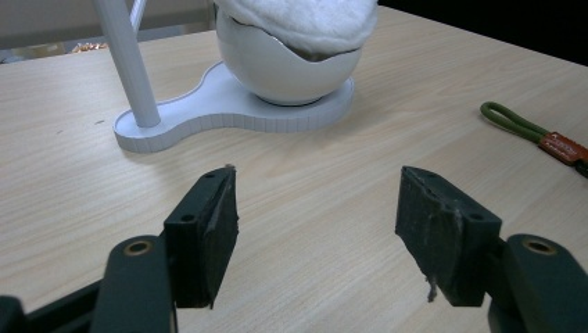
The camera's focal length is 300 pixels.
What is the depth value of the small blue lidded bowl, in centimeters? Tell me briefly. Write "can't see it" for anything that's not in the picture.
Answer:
can't see it
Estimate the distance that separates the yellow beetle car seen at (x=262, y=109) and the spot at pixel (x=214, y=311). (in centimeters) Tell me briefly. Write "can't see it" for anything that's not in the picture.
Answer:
can't see it
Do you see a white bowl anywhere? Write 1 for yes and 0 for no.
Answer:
1
